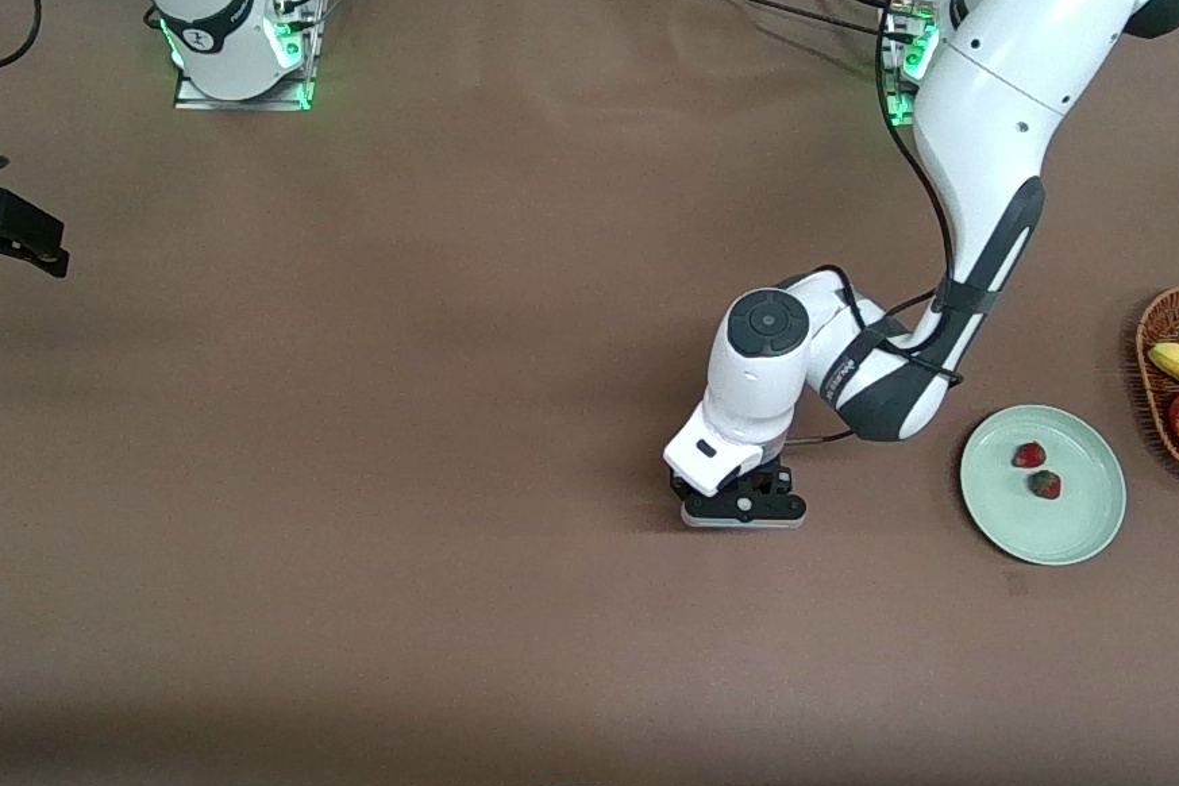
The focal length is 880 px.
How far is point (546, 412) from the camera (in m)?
1.110
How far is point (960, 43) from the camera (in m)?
0.678
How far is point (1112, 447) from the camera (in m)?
1.083
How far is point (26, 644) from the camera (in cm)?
101.5
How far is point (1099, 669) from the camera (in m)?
1.014
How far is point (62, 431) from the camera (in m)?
1.103
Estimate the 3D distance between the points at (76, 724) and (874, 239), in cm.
113.9
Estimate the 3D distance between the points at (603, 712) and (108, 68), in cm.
113.6
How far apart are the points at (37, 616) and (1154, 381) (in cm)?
137.7
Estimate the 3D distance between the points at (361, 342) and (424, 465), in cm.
18.9
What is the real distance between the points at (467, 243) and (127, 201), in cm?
47.5
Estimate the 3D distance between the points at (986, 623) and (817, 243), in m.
0.523
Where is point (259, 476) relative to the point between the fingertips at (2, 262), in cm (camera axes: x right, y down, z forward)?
4.8, 19.4, 40.0
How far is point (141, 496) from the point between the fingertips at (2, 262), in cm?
46.0
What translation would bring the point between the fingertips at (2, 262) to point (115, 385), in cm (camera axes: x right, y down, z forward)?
-15.3, 8.1, 44.3
